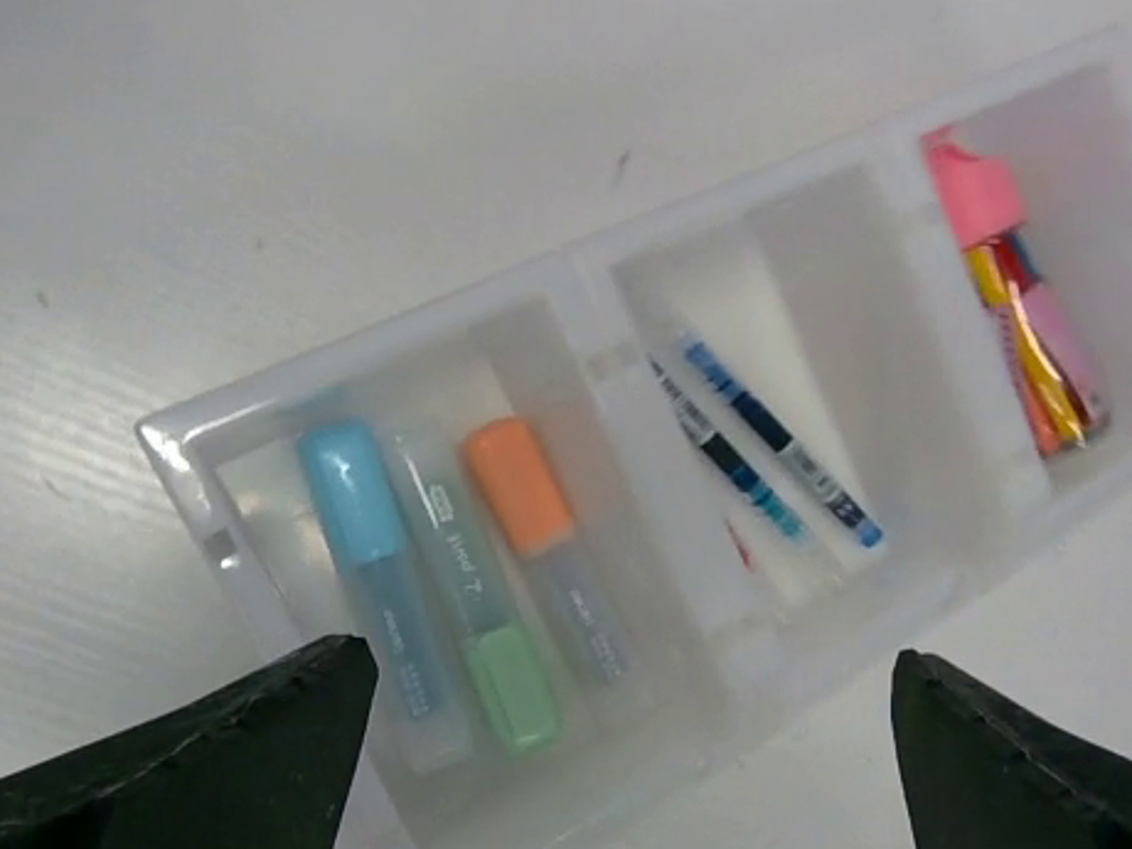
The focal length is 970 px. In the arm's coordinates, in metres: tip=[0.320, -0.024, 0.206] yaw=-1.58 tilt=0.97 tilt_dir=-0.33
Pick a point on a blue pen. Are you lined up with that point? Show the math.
Blue pen: pixel (820, 486)
Where the gripper would land if lowered straight down: (408, 615)
Error right in the image ~ 0.160 m
Error up in the image ~ 0.050 m
Image right, in the arm's axes = (cos(yaw), sin(yaw)) = (cos(-1.58), sin(-1.58)) = (-0.009, -1.000)
Image up, in the arm's axes = (-sin(yaw), cos(yaw)) = (1.000, -0.009)
Move = error right * image right + error up * image up = 0.160 * (-0.009, -1.000) + 0.050 * (1.000, -0.009) = (0.049, -0.160) m
Target = tip + move = (0.320, -0.024) + (0.049, -0.160) = (0.369, -0.184) m
Length of the move = sqrt(0.049**2 + (-0.160)**2) = 0.167 m
Lined up (within 0.02 m)? 0.167 >= 0.02, so no
